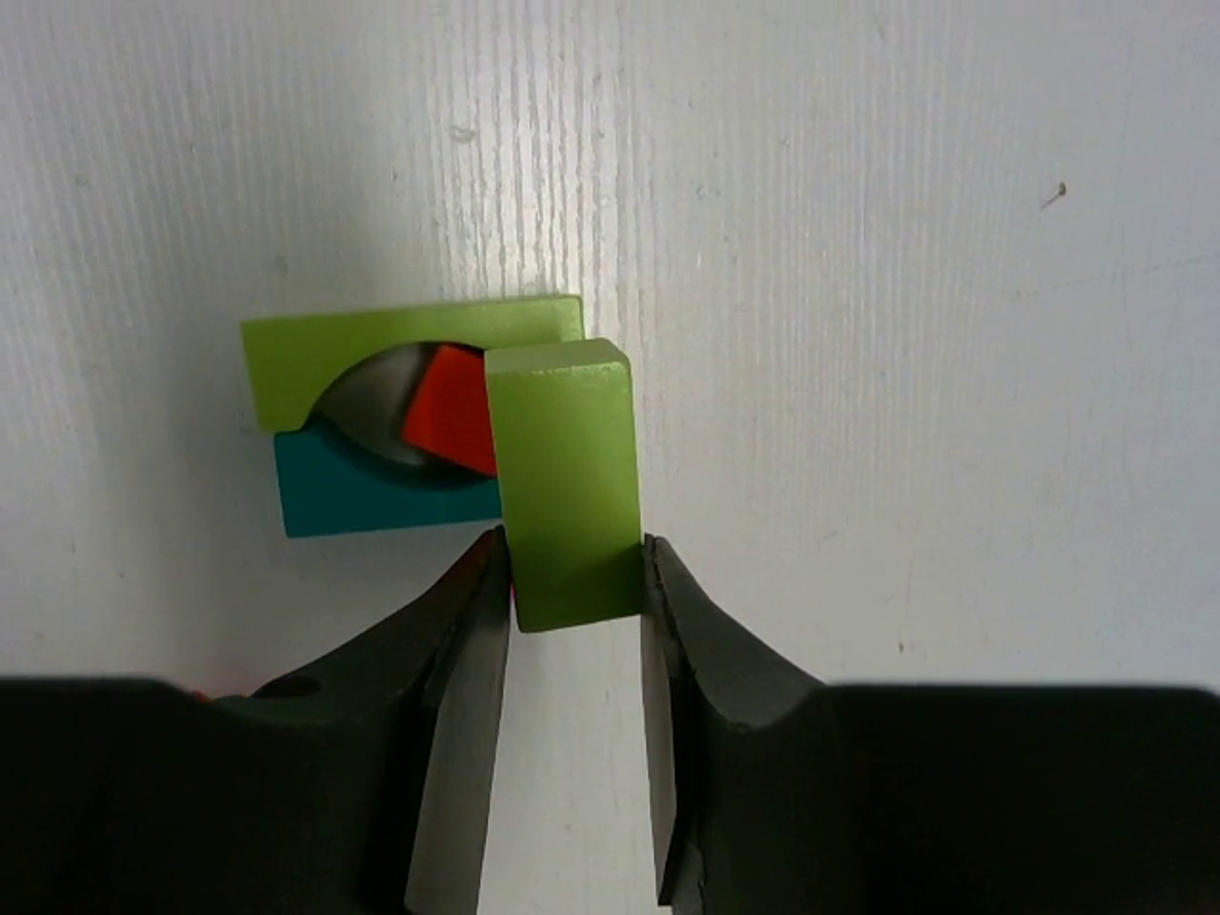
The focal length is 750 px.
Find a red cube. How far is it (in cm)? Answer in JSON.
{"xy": [450, 406], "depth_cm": 17.3}
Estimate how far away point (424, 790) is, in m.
0.069
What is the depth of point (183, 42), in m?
0.164
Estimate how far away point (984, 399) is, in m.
0.237
